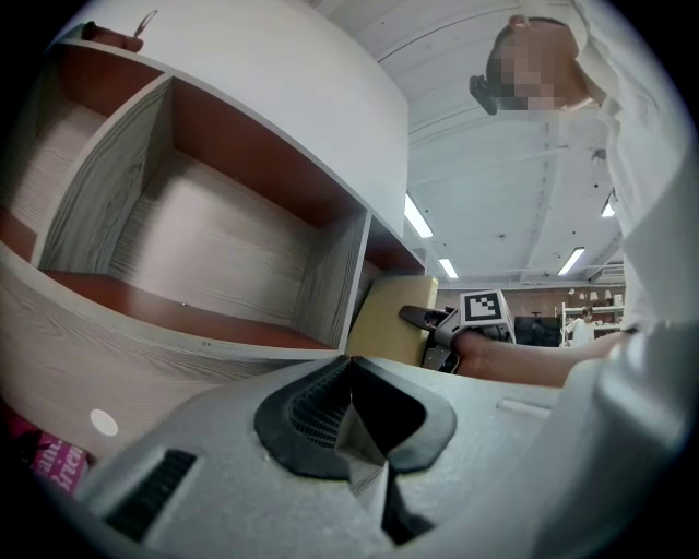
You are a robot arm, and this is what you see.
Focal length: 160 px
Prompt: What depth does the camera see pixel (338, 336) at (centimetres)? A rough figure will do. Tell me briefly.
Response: Relative to the camera, pixel (338, 336) sits at a depth of 20 cm.

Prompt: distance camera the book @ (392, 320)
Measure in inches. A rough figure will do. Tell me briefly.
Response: The book @ (392, 320) lies at roughly 13 in from the camera.

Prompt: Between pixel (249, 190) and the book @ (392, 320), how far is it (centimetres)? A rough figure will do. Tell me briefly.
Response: The distance of the book @ (392, 320) from pixel (249, 190) is about 37 cm.

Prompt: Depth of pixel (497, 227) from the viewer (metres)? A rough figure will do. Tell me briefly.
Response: The z-distance from the camera to pixel (497, 227) is 2.13 m.

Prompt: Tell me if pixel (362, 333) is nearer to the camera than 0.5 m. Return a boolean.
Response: True

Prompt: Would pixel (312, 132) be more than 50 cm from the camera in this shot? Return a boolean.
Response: False

